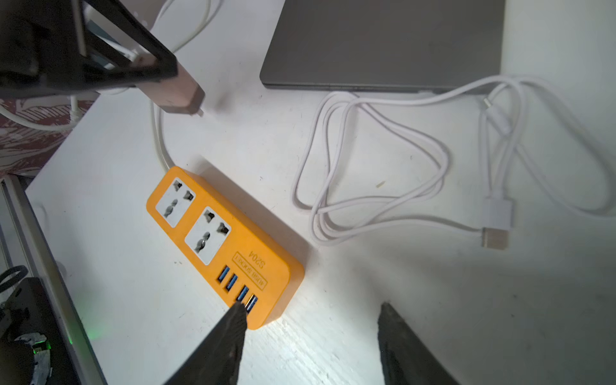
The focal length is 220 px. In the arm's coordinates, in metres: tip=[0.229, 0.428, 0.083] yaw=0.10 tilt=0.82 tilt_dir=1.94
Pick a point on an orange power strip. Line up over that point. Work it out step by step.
Orange power strip: at (249, 269)
Where the gripper would land: (335, 295)
Gap right in the picture ≈ -0.057 m
Gap up in the picture ≈ 0.017 m
Picture right, in the arm's axes = (cos(yaw), sin(yaw)) = (cos(0.10), sin(0.10)) = (0.995, 0.100)
Picture up, in the arm's axes = (-sin(yaw), cos(yaw)) = (-0.100, 0.995)
Move = gap right × picture right + gap up × picture up = -0.057 × (0.995, 0.100) + 0.017 × (-0.100, 0.995) = (-0.058, 0.011) m
New position = tip + move = (0.229, 0.428) + (-0.058, 0.011) = (0.171, 0.439) m
Length of the move = √((-0.058)² + 0.011²) = 0.059 m
Lined up before moving (within 0.02 m)? 0.059 ≥ 0.02, so no
